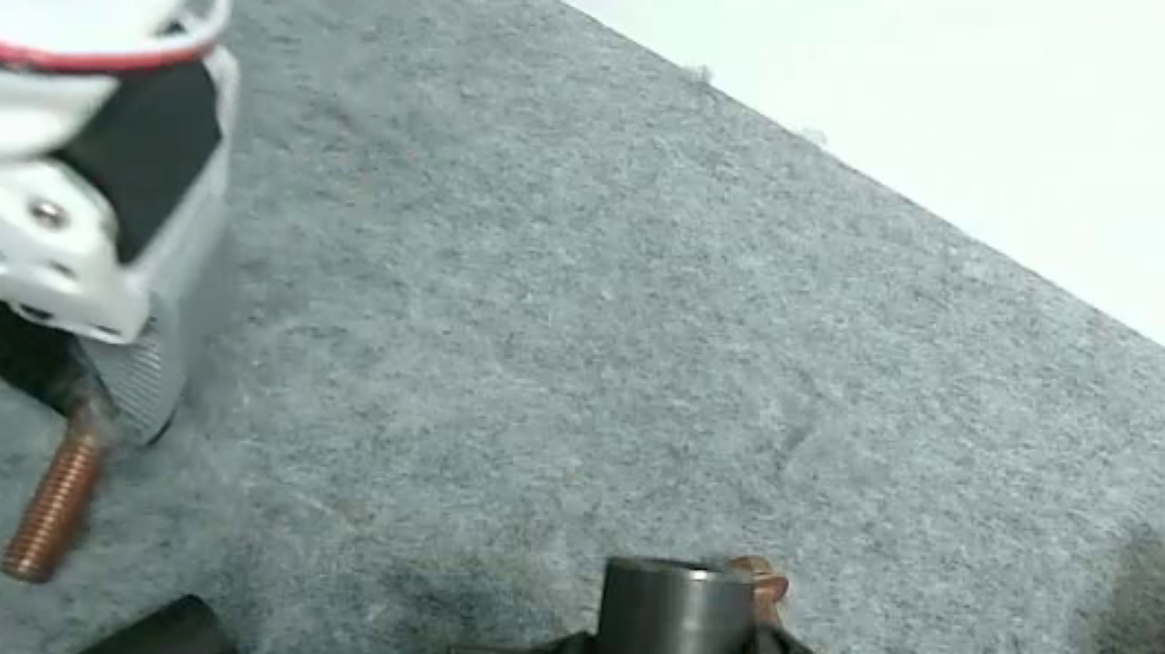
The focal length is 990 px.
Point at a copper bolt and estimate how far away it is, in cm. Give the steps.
Location: (56, 511)
Opposite edges: (22, 579), (96, 429)
Span in the image = sqrt((96 - 22)^2 + (579 - 429)^2) = 167 px
Physical span ≈ 3.2 cm
Distance from the camera = focal length * physical span / span in the image = 990 * 3.2 / 167 = 19.0 cm
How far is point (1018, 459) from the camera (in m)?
0.339
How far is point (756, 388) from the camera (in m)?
0.320
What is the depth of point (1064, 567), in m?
0.307
